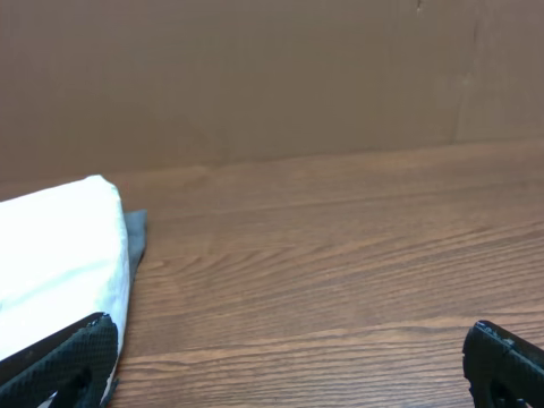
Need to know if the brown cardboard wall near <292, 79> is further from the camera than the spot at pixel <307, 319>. yes
